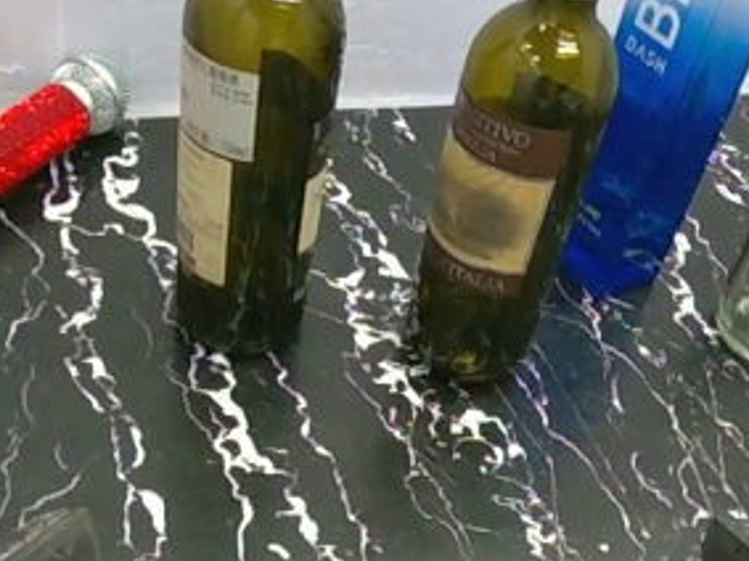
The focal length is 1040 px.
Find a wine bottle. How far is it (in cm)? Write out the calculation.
Location: (541, 75)
Edges: (465, 72), (603, 118)
Span in the image = √((603 - 465)² + (118 - 72)²) = 145 px
True span ≈ 6.8 cm
Distance = focal length · true span / span in the image = 1040 · 6.8 / 145 = 48.8 cm
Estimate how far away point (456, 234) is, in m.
0.527
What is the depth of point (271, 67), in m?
0.454
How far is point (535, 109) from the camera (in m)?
0.470
